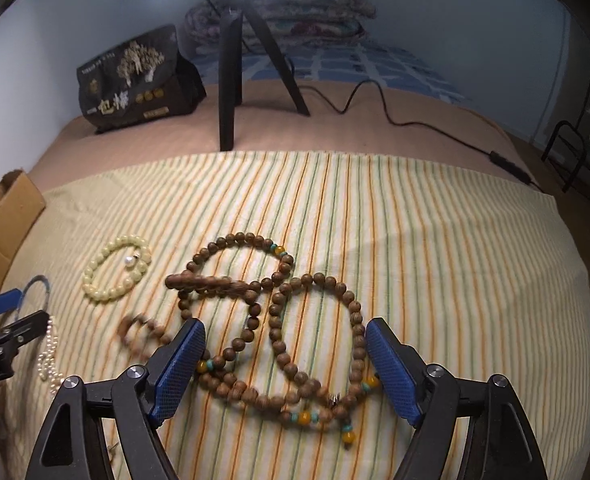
d(the surface at column 247, row 416, the surface at column 255, row 347): 3.6 centimeters
the surface at column 176, row 244 z-depth: 15.6 centimeters
the surface at column 247, row 416 distance from viewpoint: 9.2 centimeters
d(the surface at column 416, row 72, the surface at column 176, row 244): 79.2 centimeters
camera depth of the surface at column 299, row 405: 9.5 centimeters
nearer the camera, the surface at column 416, row 72 or the surface at column 255, row 347: The surface at column 255, row 347
